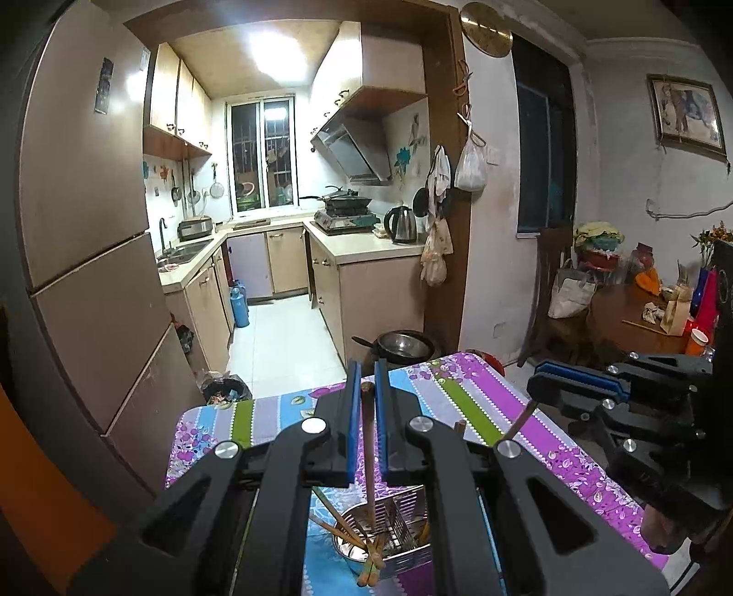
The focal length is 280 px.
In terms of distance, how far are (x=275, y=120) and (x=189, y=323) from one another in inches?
99.69

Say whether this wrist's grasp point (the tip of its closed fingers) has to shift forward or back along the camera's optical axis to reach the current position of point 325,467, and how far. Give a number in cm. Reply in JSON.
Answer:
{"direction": "back", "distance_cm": 6.4}

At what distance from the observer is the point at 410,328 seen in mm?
1713

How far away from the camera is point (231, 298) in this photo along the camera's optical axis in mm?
2266

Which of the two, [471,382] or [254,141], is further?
[254,141]

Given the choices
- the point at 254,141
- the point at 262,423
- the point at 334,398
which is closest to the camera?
the point at 334,398

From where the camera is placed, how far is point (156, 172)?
1.70 m

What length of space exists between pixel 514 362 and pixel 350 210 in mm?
1576

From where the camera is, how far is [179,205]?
2261 millimetres

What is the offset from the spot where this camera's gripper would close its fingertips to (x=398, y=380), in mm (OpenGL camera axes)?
(72, -145, -506)

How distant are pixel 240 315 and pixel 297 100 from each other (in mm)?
2386

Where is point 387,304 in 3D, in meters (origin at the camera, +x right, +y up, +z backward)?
(0.108, -0.007, -1.584)

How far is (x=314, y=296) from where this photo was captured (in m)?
2.79

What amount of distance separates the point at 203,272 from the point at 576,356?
7.368 ft

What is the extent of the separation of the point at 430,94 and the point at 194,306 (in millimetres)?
1658

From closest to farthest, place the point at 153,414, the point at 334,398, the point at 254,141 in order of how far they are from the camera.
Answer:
the point at 334,398 < the point at 153,414 < the point at 254,141

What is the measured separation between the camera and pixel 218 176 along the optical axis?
2500 millimetres

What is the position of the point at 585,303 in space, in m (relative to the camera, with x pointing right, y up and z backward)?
(1.320, -0.002, -1.335)

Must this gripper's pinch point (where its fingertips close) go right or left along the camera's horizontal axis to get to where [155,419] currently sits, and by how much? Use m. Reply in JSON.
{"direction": "left", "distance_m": 0.606}

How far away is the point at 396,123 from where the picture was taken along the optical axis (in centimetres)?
161.3

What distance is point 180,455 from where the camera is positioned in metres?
0.41

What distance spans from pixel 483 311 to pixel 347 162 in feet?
5.37

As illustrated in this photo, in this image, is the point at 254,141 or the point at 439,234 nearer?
the point at 439,234

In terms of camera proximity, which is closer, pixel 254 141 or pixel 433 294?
pixel 433 294

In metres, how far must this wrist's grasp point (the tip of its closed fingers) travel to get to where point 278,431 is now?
0.46

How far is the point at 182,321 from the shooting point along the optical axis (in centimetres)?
122.4

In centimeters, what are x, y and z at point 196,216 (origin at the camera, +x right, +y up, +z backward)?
(-172.5, 87.0, -235.2)
